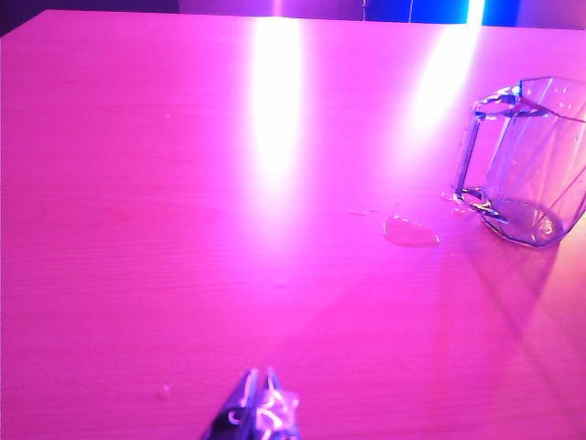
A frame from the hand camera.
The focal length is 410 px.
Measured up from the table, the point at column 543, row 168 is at 0.066 meters.
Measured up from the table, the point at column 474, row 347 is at 0.000 meters.
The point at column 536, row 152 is 0.076 meters above the table.
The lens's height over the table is 0.203 meters.
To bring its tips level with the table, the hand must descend 0.113 meters.
